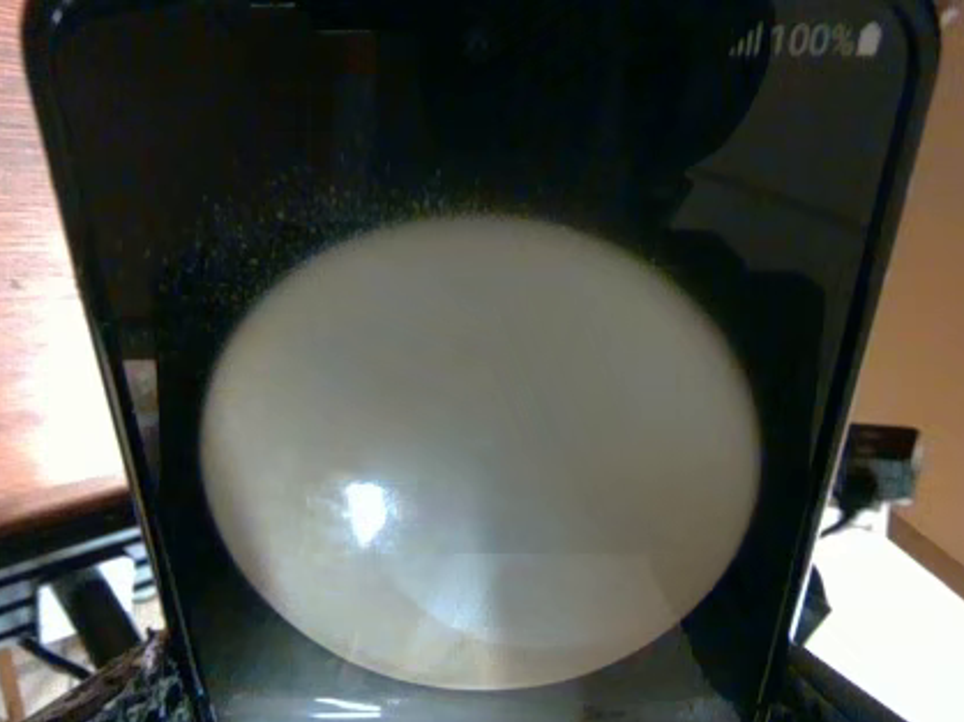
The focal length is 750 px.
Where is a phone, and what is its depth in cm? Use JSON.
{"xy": [679, 134], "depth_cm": 6.2}
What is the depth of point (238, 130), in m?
0.063
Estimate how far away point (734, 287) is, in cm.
6.7
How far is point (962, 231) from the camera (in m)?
0.751
